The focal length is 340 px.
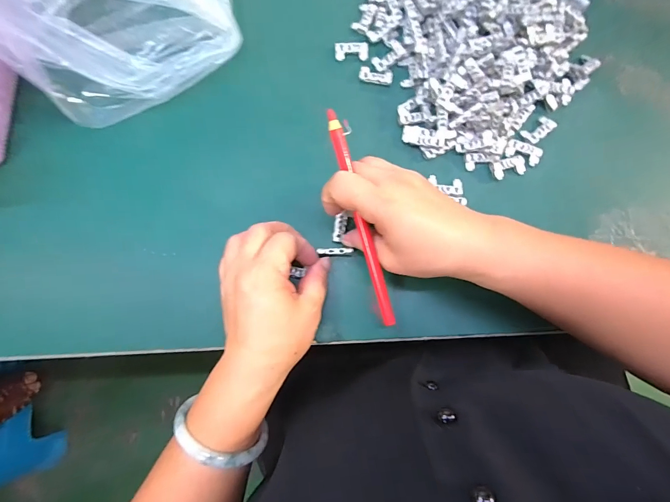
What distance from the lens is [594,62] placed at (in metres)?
0.320

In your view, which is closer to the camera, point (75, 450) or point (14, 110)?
point (14, 110)

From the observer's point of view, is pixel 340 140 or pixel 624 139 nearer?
pixel 340 140

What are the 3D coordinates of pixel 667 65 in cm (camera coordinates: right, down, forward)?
(32.0, -17.9, 32.9)

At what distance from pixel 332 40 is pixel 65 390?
1090 mm

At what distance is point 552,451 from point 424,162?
0.235 meters

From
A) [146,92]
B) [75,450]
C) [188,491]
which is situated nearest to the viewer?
[188,491]

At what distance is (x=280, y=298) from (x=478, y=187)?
203 millimetres

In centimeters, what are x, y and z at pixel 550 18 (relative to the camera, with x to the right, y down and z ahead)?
(19.8, -21.4, 31.4)

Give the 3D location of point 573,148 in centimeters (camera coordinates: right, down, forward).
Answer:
(21.7, -9.3, 31.1)

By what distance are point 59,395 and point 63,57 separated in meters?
0.973

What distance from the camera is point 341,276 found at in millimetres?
300

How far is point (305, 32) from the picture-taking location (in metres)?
0.336

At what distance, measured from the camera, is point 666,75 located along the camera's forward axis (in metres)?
0.329

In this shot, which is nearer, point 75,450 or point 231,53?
point 231,53

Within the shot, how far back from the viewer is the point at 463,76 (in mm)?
299

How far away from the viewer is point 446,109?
0.302 m

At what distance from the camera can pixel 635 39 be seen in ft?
1.084

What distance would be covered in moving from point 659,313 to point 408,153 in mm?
212

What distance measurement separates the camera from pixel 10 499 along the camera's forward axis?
36.02 inches

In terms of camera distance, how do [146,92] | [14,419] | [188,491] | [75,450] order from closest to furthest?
[188,491] < [146,92] < [14,419] < [75,450]

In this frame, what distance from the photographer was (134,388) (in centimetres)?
108.8

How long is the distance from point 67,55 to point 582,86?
0.450 metres
